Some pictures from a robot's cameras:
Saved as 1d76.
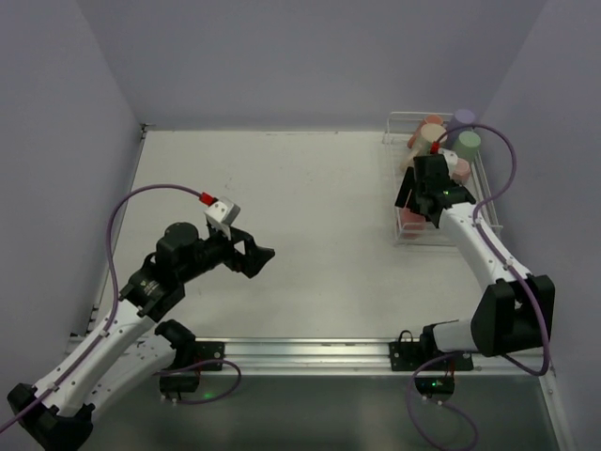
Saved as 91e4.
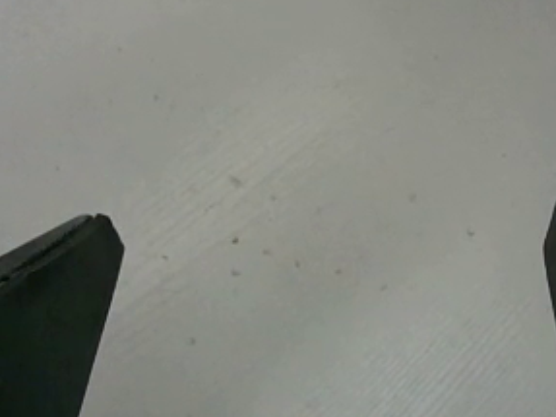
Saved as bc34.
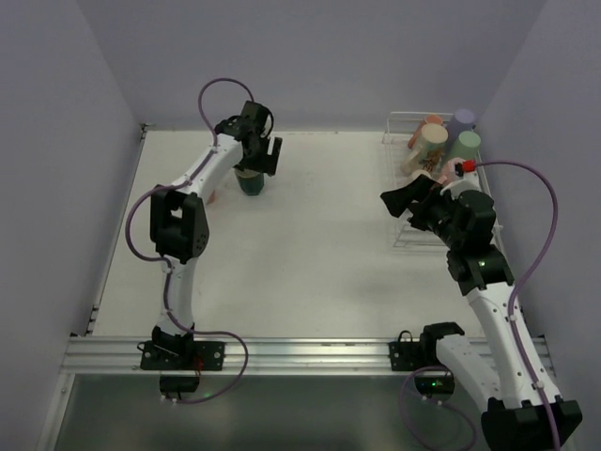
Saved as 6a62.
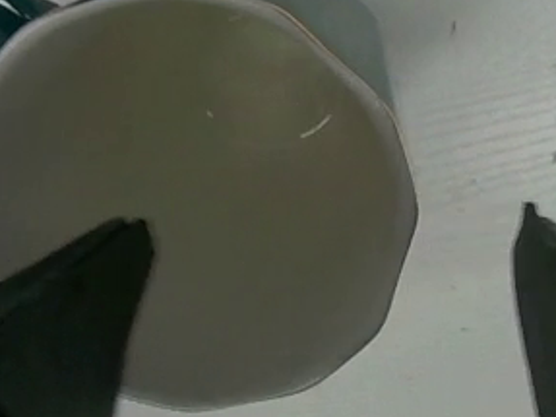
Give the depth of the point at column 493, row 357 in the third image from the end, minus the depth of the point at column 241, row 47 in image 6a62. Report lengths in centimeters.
15.3 cm
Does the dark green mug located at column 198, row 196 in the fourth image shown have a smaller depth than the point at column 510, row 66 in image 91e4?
yes
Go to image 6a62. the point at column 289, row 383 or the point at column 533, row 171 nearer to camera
the point at column 289, row 383
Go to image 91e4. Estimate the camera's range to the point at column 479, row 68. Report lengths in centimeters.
41.9 cm
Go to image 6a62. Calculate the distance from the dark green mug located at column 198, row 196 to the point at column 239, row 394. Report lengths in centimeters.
6.0 cm
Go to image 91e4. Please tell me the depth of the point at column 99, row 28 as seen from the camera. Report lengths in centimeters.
38.2 cm
